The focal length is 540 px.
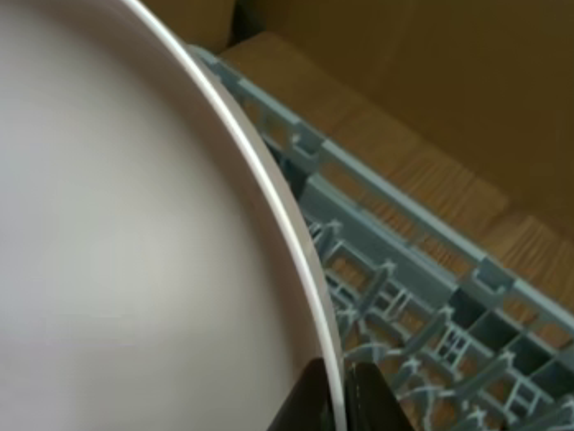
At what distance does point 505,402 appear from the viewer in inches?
16.25

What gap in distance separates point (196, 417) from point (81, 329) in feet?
0.106

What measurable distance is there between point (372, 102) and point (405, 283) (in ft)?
0.822

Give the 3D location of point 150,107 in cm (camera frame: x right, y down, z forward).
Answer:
(-2.6, -2.1, 10.5)

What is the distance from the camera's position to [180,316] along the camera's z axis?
114mm

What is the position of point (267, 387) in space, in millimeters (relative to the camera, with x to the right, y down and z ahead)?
(-3, 33, 105)

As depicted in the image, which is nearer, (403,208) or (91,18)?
(91,18)

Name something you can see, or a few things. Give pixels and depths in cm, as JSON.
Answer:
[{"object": "round white plate", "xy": [17, 229], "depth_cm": 12.3}]

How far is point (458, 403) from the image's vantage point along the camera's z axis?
1.354ft

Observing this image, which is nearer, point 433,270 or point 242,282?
point 242,282

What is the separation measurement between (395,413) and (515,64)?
47.9 cm

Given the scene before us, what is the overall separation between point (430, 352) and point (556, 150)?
0.783 feet

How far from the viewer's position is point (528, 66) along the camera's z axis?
46.8 centimetres

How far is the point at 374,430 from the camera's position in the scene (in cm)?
6.8

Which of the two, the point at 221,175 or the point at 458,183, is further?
the point at 458,183

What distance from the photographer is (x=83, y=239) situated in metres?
0.119

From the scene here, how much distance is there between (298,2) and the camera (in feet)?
1.963

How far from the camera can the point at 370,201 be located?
1.509 feet
